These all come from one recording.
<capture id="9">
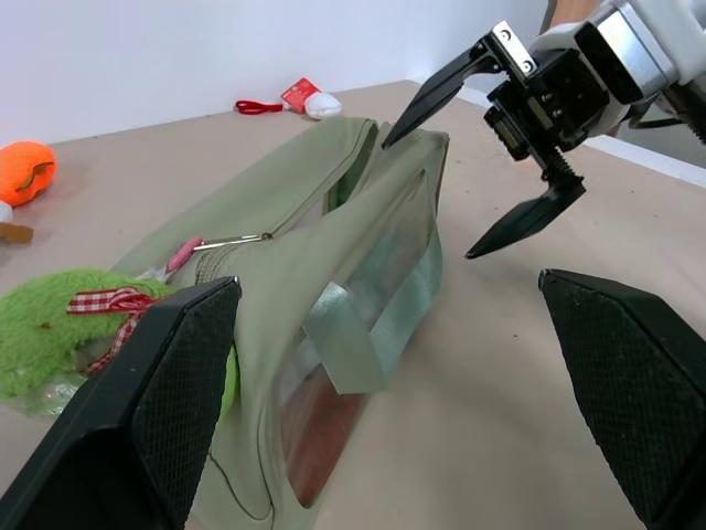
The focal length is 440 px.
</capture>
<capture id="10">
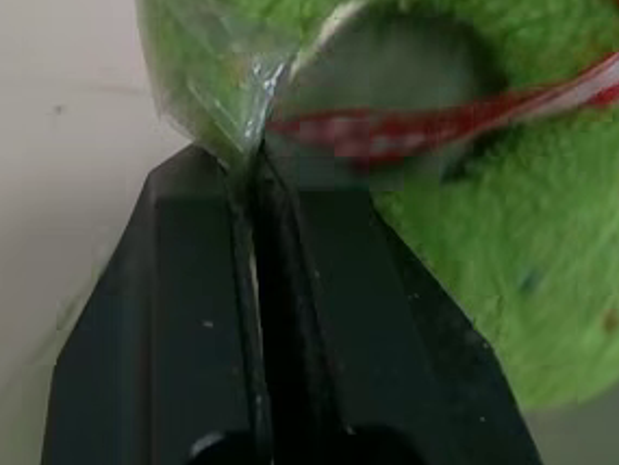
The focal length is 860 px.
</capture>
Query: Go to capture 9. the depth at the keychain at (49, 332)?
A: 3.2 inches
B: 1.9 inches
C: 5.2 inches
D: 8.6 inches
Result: C: 5.2 inches
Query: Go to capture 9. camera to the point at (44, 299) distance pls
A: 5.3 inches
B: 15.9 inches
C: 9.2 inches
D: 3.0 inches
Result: A: 5.3 inches
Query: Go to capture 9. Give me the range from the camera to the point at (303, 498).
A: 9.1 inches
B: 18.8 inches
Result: A: 9.1 inches
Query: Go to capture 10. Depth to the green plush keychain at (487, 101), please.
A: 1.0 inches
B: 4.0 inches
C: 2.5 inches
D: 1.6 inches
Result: B: 4.0 inches
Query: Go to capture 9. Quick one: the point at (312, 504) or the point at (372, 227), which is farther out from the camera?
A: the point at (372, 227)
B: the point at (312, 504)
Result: B: the point at (312, 504)
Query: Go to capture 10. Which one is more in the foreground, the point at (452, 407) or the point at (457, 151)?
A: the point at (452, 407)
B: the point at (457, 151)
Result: A: the point at (452, 407)
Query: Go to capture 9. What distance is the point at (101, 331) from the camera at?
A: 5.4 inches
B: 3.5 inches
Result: A: 5.4 inches
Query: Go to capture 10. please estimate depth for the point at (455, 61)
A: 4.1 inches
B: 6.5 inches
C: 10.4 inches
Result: A: 4.1 inches
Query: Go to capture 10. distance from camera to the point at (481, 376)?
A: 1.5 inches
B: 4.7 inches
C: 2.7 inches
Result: C: 2.7 inches
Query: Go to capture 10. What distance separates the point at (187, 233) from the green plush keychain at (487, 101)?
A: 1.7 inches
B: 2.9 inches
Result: A: 1.7 inches
